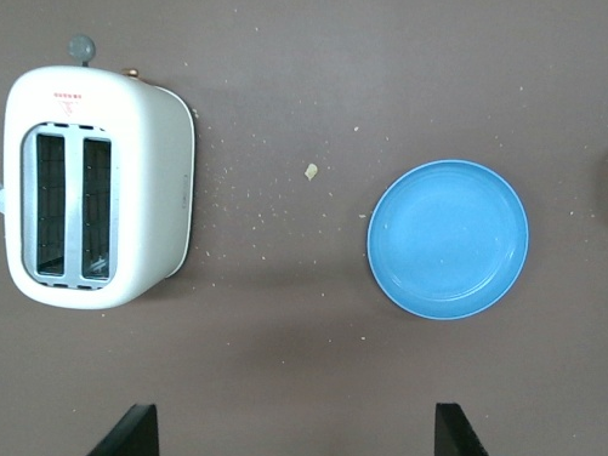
Give me the width of the blue plate at column 449, row 227, please.
a: 0.195 m b: 0.132 m c: 0.089 m d: 0.060 m
Answer: a: 0.195 m
I'm wondering whether the white toaster at column 94, row 199 is less wide than 0.4 m.
a: No b: Yes
Answer: b: Yes
